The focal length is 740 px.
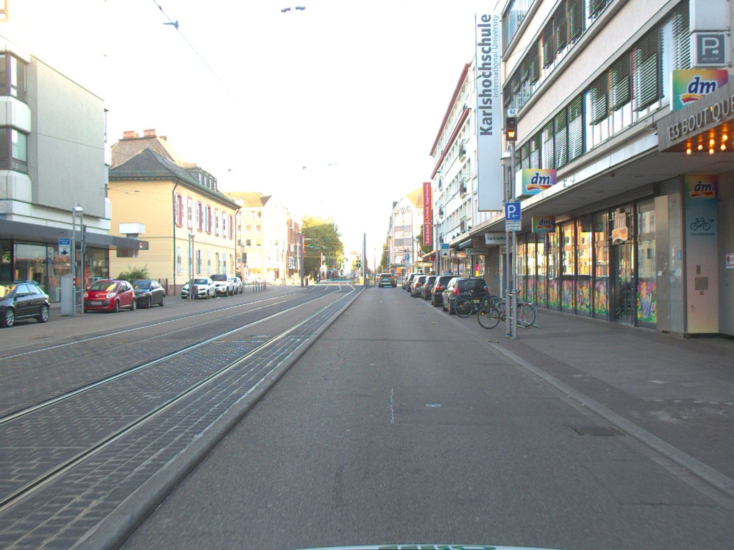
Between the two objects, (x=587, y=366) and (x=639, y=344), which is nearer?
(x=587, y=366)

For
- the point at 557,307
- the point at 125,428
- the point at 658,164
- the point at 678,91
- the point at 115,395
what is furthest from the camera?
the point at 557,307

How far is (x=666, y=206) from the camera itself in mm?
16974

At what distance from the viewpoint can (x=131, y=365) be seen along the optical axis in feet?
41.3

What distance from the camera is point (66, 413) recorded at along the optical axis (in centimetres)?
841

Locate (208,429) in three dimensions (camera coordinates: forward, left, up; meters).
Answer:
(7.08, 1.49, -1.39)

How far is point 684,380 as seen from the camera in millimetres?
10491

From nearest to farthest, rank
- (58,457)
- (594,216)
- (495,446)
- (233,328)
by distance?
(58,457) → (495,446) → (233,328) → (594,216)

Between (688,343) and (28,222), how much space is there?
30864mm

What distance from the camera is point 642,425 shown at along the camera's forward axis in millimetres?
7705

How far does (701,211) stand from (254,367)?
10443 mm

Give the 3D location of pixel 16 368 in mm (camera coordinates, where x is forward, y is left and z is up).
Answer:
(12608, 5835, -1487)

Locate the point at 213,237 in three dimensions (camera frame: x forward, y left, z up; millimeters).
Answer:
(73162, 15011, 3498)

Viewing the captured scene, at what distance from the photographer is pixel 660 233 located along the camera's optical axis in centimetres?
1720

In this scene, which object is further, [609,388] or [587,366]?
[587,366]

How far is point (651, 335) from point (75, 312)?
23.6m

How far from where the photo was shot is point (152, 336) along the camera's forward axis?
1887cm

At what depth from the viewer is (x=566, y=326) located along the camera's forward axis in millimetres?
20528

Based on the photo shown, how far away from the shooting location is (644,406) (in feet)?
28.6

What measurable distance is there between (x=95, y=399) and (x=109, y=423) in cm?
165

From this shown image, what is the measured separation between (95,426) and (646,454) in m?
5.25

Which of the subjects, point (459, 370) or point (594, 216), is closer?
point (459, 370)

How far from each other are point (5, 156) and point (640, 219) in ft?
109
